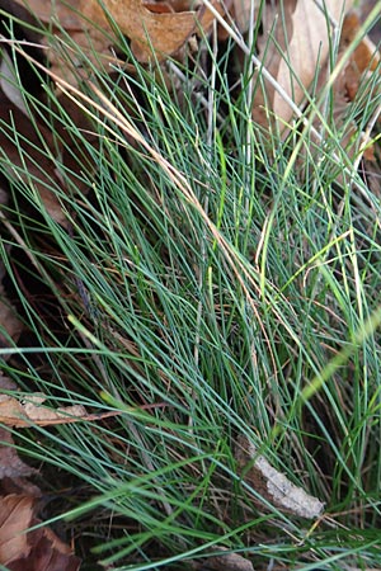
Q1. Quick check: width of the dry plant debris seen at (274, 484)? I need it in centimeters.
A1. 1.1 cm

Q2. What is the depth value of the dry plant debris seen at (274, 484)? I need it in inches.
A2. 15.6 in

